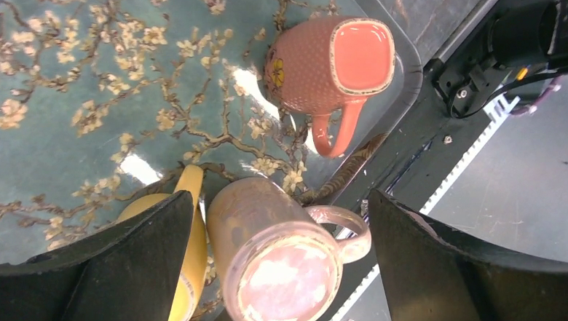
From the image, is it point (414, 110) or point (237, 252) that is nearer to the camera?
point (237, 252)

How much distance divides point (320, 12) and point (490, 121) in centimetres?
25.4

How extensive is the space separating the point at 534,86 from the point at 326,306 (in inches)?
15.11

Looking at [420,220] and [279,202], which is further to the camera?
[279,202]

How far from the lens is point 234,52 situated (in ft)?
0.919

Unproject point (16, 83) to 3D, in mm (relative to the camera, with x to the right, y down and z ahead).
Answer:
(-206, -59, 238)

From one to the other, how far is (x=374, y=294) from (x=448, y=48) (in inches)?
11.78

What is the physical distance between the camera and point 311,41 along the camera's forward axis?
0.709 ft

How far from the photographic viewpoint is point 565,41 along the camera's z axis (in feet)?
0.877

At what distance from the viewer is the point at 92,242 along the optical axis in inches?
3.40

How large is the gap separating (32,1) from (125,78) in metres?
0.080

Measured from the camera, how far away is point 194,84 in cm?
27.5

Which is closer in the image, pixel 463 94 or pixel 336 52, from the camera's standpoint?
pixel 336 52

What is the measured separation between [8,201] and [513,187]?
21.75 inches

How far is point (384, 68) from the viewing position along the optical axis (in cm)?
21.1

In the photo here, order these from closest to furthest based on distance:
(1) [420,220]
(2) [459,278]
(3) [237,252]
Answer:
1. (2) [459,278]
2. (1) [420,220]
3. (3) [237,252]

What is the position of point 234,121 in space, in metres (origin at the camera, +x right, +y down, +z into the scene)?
(-0.045, -0.036, 0.291)

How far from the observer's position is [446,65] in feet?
1.145

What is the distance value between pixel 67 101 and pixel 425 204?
38.2 centimetres

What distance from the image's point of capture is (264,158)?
1.002ft

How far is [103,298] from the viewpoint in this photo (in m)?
0.075

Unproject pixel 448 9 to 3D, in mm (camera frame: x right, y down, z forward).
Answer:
(183, -167, 344)

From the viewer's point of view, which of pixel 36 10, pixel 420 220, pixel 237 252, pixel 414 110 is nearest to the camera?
pixel 420 220
